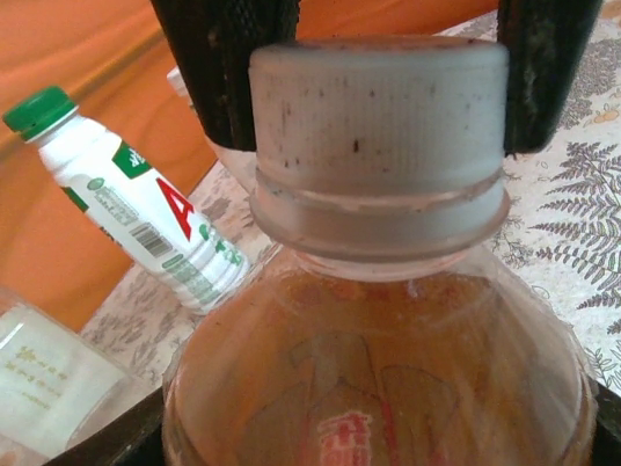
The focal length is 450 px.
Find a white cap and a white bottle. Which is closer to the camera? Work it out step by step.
White cap: at (379, 130), depth ≈ 4.9 cm
White bottle: at (109, 181), depth ≈ 30.9 cm
Compare the depths: 4.9 < 30.9
Closer to the camera: white cap
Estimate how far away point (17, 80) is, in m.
0.523
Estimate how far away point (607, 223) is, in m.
0.250
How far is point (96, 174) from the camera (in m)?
0.304
